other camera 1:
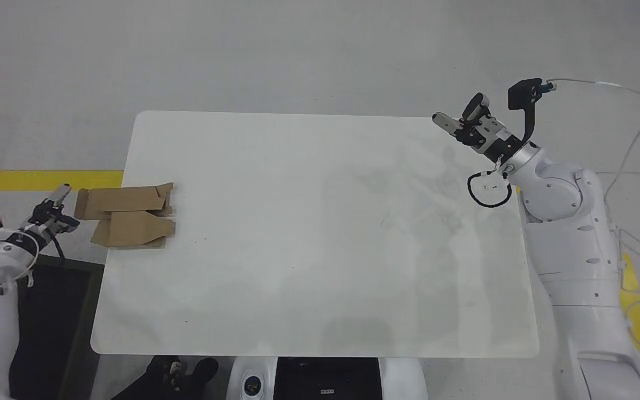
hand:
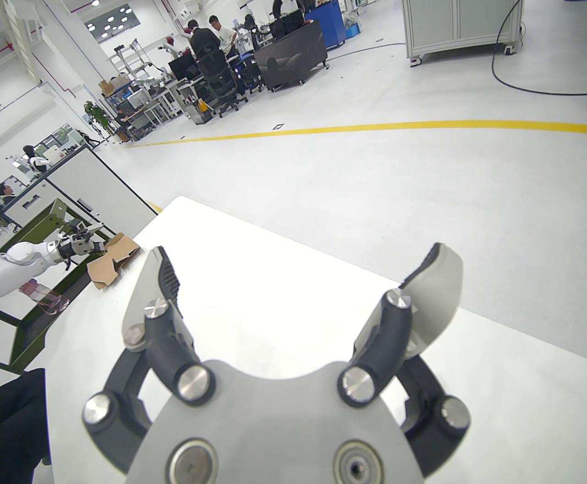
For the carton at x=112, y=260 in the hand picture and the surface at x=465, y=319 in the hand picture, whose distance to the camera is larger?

carton at x=112, y=260 in the hand picture

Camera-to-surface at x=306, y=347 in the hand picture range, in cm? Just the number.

28.8

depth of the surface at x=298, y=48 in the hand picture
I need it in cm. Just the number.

253.8

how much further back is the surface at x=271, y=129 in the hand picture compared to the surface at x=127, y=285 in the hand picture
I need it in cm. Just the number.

174.2

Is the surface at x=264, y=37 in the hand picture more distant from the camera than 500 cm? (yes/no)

No.

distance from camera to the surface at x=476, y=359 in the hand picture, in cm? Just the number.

20.5

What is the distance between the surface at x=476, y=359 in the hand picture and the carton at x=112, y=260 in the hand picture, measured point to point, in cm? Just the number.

80.2

